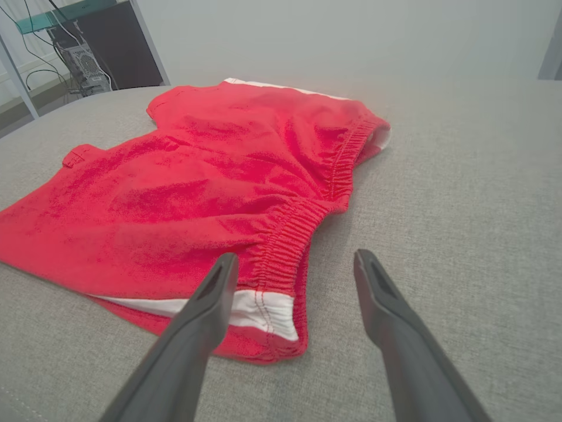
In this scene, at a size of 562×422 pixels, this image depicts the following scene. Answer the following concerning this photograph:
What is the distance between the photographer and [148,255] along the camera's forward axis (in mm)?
177

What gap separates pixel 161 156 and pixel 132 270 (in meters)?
0.118

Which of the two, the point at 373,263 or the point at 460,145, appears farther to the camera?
the point at 460,145

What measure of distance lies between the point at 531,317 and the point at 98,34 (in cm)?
132.3

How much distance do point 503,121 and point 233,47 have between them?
0.643 m

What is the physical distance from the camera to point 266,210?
0.518 ft

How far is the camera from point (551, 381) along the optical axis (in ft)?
0.353

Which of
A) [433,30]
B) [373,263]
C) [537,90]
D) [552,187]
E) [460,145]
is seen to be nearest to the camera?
[373,263]

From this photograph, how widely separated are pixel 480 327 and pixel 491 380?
0.022 meters

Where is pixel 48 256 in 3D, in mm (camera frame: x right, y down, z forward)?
(-169, 33, 210)

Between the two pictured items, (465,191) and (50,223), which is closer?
(465,191)

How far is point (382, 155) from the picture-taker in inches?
8.94

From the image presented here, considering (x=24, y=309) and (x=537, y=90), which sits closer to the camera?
(x=24, y=309)

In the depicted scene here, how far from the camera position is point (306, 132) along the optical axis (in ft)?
0.765

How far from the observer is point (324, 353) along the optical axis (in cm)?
13.6

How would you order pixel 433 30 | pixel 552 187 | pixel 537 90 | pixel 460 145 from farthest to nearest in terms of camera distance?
1. pixel 433 30
2. pixel 537 90
3. pixel 460 145
4. pixel 552 187

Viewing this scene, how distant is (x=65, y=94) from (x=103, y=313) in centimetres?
153.0

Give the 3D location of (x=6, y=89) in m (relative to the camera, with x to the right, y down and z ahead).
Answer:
(-1.261, -0.558, 1.293)

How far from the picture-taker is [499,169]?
19.3 centimetres

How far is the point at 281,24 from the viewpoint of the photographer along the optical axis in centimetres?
62.4

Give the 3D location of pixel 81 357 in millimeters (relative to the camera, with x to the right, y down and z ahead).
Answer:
(-118, 86, 169)

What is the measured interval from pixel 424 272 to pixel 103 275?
0.192 m

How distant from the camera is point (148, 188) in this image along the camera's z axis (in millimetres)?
215
